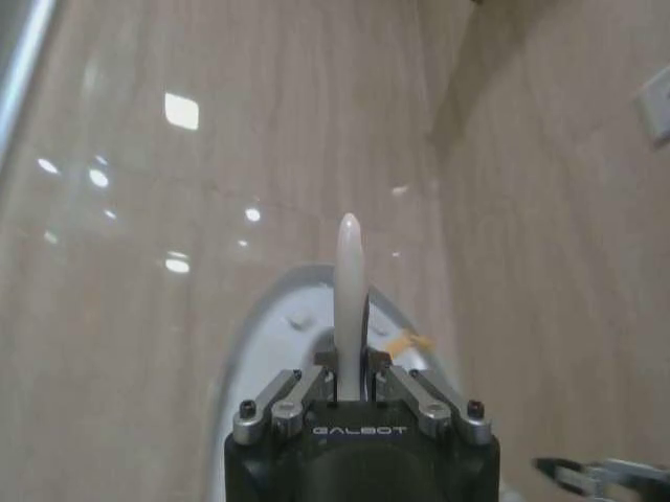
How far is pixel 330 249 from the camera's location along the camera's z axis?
97.1 centimetres

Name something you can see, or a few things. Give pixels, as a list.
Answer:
- brush (348, 302)
